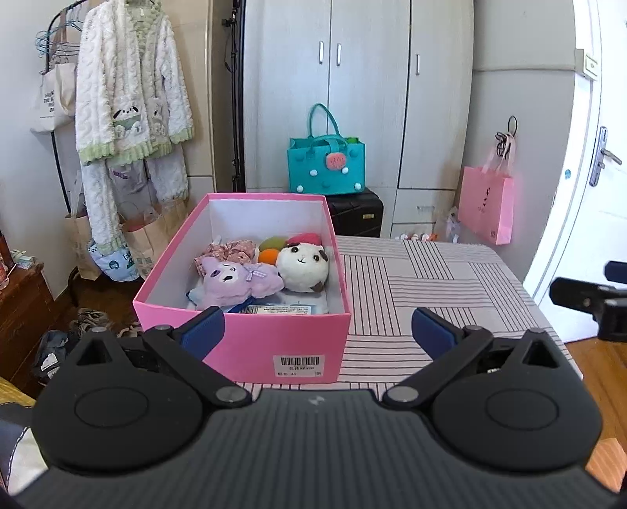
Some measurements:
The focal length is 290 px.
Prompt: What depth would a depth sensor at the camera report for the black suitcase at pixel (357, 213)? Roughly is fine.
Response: 1118 mm

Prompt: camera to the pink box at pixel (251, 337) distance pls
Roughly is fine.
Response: 244 mm

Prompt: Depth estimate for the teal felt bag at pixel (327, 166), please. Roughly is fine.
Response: 1046 mm

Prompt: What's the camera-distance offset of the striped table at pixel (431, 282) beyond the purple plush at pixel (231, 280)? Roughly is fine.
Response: 125 mm

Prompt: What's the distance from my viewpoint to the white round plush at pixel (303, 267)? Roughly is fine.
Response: 379 mm

